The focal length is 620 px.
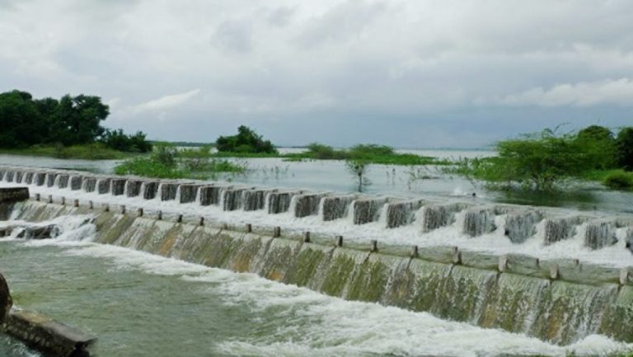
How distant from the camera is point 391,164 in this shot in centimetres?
6341

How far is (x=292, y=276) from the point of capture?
536 inches

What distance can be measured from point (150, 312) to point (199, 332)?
5.24 feet

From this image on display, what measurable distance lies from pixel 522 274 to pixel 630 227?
6617 millimetres

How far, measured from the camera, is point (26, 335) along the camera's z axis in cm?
945

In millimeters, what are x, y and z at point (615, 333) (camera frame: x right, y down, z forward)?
(4575, 2373, 9477)

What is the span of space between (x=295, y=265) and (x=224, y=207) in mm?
9539

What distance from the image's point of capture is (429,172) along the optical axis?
5094cm

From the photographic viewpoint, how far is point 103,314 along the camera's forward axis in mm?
11195

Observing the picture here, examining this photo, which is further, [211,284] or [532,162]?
[532,162]

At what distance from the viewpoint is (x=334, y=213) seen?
65.4 ft

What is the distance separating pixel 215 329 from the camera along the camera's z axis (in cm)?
1045

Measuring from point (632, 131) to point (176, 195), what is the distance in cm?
3665

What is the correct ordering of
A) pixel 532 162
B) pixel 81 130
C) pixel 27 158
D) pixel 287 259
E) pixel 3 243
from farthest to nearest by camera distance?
pixel 81 130
pixel 27 158
pixel 532 162
pixel 3 243
pixel 287 259

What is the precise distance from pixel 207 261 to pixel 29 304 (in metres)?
4.72

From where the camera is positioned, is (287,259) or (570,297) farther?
(287,259)

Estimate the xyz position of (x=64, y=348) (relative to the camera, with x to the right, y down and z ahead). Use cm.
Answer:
(-360, 242, 884)

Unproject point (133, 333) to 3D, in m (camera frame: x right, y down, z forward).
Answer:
(-3.00, 2.54, 10.16)

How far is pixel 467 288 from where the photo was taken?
11.2 metres

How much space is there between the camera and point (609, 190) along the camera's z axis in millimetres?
38625

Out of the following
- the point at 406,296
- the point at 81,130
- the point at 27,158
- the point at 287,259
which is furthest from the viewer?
the point at 81,130

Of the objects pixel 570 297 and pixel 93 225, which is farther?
pixel 93 225

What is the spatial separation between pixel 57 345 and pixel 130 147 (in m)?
71.6
